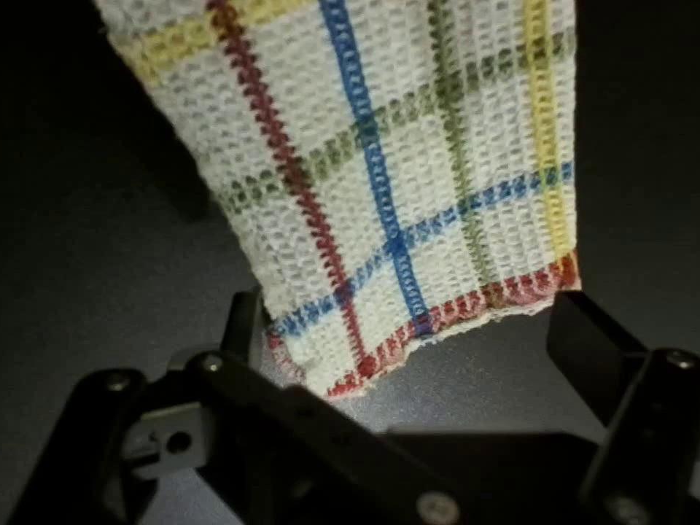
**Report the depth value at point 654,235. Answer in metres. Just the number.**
0.233

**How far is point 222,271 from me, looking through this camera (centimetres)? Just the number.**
17.4

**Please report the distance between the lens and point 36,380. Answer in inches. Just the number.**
6.7

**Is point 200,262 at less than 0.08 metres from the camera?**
No.

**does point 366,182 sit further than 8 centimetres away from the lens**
Yes.

